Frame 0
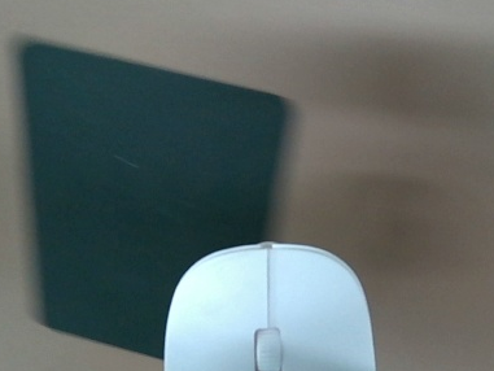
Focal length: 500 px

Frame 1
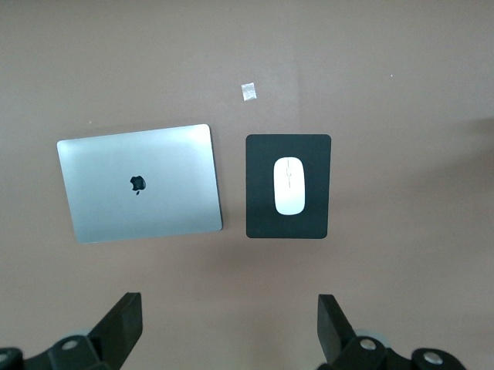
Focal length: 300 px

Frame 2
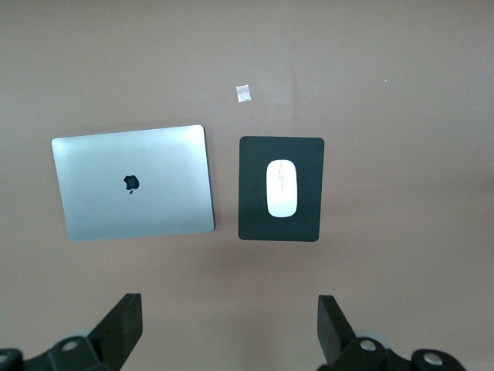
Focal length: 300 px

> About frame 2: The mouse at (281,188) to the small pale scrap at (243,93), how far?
19.7 centimetres
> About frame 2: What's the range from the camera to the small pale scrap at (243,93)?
56.8 centimetres
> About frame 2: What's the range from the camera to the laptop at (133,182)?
59.2 centimetres
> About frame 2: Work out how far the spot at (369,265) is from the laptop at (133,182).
50.6 centimetres
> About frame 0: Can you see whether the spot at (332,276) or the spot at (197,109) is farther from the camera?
the spot at (197,109)
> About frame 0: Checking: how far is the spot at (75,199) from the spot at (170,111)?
9.3 centimetres
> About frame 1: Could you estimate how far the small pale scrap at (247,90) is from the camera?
56.4 centimetres
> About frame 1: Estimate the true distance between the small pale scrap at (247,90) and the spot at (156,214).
29.9 centimetres
